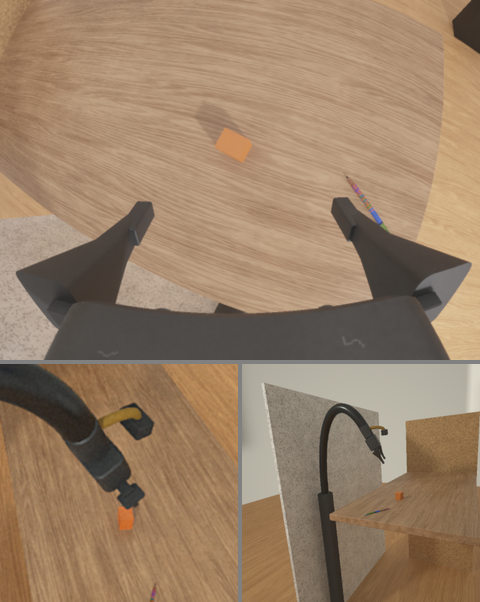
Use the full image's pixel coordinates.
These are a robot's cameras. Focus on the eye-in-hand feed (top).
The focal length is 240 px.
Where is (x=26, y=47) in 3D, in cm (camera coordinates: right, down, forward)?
(-61.3, -38.2, 42.7)

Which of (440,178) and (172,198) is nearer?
(172,198)

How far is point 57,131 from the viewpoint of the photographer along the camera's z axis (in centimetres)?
38.0

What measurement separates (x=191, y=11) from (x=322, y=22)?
22.7cm

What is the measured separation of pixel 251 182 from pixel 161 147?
142 millimetres

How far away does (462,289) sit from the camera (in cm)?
103.1

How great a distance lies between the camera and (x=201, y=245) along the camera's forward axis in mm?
329

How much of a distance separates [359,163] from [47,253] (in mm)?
965

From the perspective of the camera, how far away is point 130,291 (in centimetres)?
69.5

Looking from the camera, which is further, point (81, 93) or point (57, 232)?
point (57, 232)

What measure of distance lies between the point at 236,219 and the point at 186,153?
116mm

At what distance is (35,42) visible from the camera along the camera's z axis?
0.42 meters

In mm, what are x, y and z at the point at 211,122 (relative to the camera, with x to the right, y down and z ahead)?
(-41, -82, 335)

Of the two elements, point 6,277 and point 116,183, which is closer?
point 116,183

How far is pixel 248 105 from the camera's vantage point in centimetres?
32.9

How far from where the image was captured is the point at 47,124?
0.39 m

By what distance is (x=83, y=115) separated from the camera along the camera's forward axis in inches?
14.58
